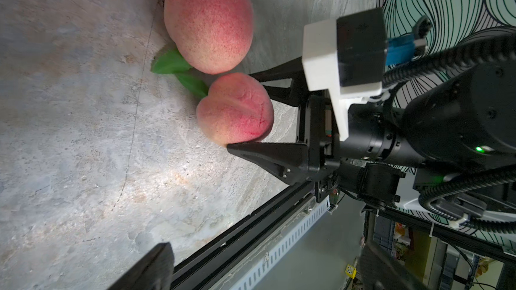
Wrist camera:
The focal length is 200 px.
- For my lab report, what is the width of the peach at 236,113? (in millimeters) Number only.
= 75
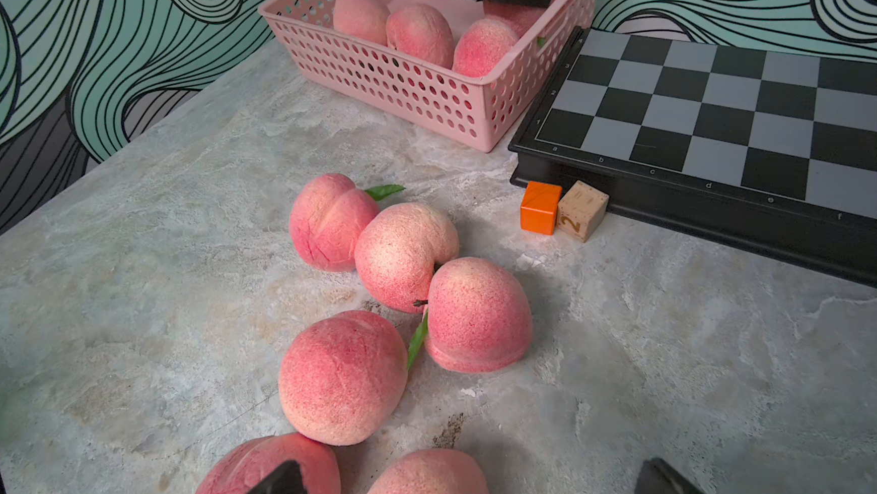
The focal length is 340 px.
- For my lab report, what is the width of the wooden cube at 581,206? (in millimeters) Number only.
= 36
